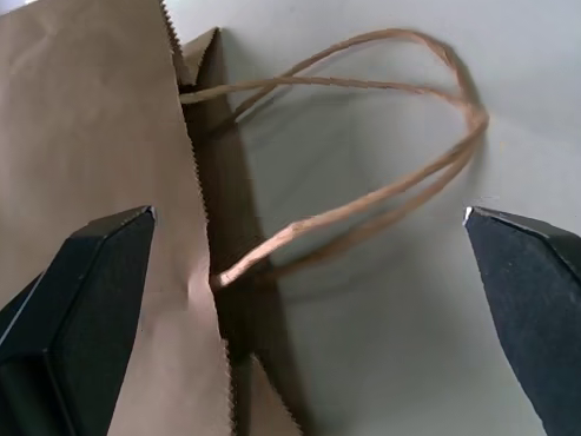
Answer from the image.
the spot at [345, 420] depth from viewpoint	5.9 in
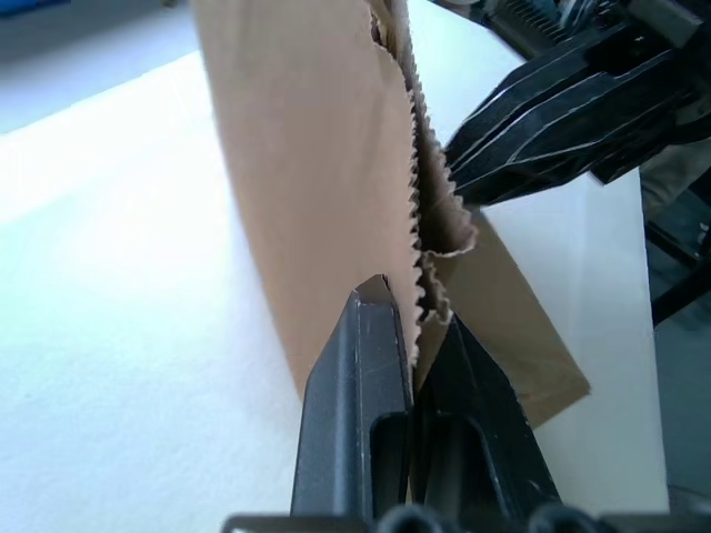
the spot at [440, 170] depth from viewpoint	2.8 in
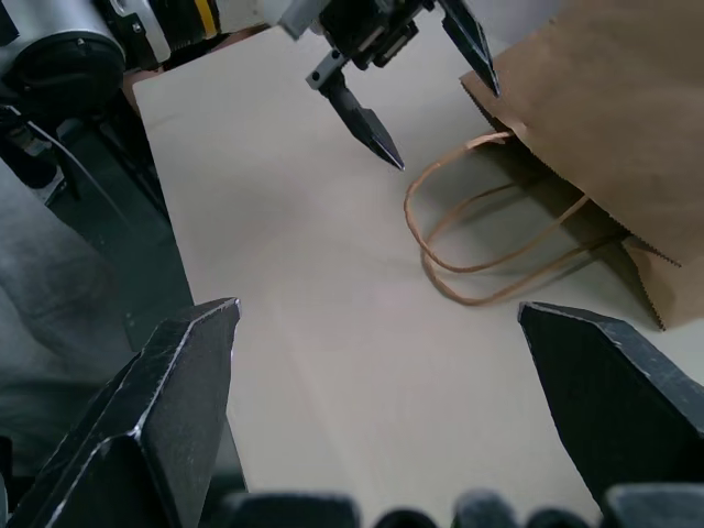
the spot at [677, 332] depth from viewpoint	8.5 in
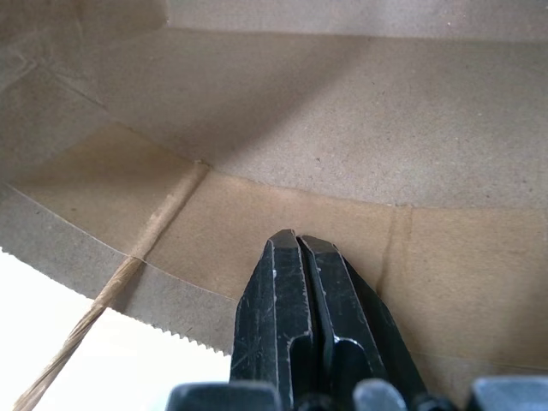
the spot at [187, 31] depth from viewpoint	6.5 in
